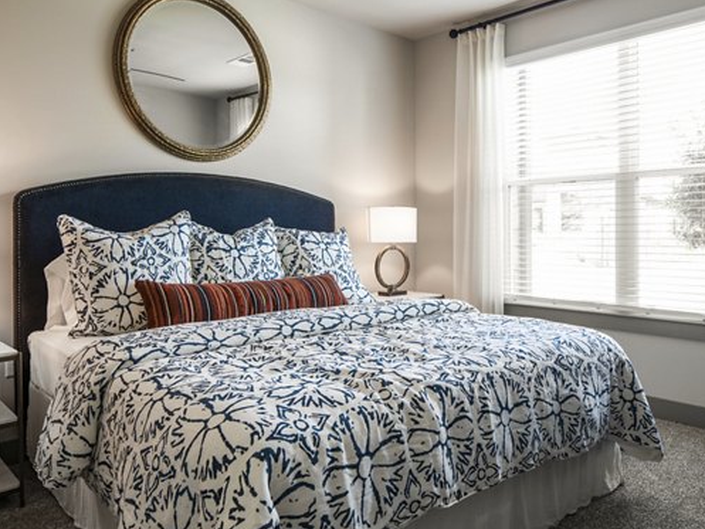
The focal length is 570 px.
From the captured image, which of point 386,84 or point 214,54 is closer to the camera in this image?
point 214,54

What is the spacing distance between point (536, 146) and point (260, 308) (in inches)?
91.1

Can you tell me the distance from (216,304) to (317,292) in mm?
534

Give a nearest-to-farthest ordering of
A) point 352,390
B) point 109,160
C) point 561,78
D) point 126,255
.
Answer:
point 352,390
point 126,255
point 109,160
point 561,78

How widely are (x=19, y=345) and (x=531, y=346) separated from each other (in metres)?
2.32

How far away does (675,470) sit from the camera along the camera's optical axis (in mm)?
2562

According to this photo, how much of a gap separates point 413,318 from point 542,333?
593 mm

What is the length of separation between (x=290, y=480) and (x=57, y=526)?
1362 mm

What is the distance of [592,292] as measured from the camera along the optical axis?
11.8 feet

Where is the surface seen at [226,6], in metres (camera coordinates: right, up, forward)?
(-0.75, 1.54, 3.39)

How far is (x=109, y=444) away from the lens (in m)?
1.67

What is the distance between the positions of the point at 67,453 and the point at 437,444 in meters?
1.10

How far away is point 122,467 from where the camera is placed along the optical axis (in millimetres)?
1518

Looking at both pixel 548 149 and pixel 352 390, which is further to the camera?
pixel 548 149

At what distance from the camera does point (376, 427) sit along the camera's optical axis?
1441mm

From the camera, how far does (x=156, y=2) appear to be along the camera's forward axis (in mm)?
3119

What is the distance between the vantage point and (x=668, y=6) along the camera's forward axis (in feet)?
10.5

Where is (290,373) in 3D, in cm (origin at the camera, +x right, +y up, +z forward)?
(-18, -32, 167)

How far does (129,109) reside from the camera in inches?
121

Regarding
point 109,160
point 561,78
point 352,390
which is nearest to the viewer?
point 352,390

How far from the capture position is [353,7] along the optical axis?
3.86m

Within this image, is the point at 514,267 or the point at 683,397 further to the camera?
the point at 514,267

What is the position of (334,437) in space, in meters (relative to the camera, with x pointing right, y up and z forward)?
(-0.04, -0.41, 1.35)
